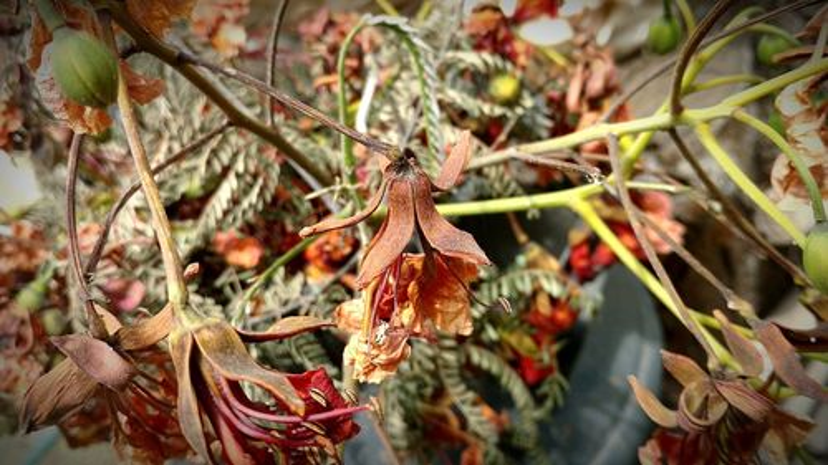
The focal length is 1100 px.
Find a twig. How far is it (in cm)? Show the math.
Pixel: (653, 254)
Endpoints: (606, 138), (712, 366)
Size in pixels = sqrt((712 - 606)^2 + (366 - 138)^2) = 251 px
Physical size: about 6.1 cm
Distance from the camera = focal length * physical size / size in pixels = 1100 * 6.1 / 251 = 26.7 cm
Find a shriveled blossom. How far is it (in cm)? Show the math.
Pixel: (409, 275)
Endpoints: (376, 381), (466, 133)
Size in pixels = sqrt((466 - 376)^2 + (381 - 133)^2) = 264 px
Physical size: about 5.6 cm
Distance from the camera = focal length * physical size / size in pixels = 1100 * 5.6 / 264 = 23.3 cm
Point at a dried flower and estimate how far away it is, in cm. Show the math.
Pixel: (237, 409)
Endpoints: (171, 353), (345, 439)
Size in pixels = sqrt((345 - 171)^2 + (439 - 353)^2) = 194 px
Physical size: about 3.7 cm
Distance from the camera = focal length * physical size / size in pixels = 1100 * 3.7 / 194 = 21.0 cm
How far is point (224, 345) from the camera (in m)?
0.210
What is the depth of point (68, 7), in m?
0.223
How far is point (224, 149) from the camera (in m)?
0.359
